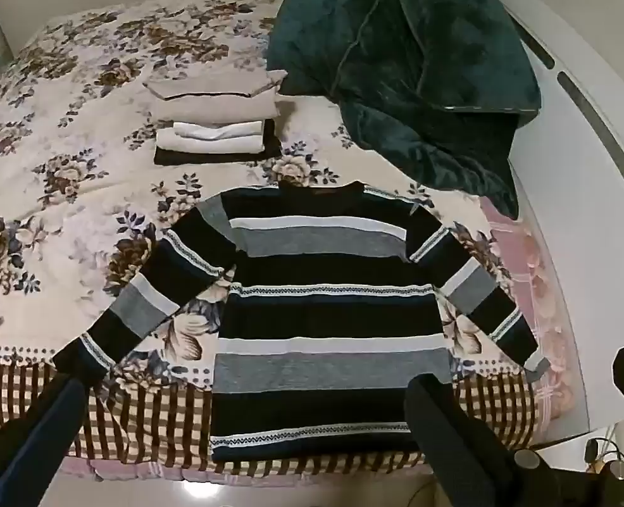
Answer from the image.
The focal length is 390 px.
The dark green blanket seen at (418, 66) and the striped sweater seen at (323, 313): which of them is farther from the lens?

dark green blanket

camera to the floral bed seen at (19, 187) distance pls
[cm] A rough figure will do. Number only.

74

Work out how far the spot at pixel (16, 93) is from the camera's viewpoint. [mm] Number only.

936

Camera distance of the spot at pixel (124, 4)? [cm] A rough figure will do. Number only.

127

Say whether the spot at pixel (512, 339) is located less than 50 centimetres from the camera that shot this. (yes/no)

no

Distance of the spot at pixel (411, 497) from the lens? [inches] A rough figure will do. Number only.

36

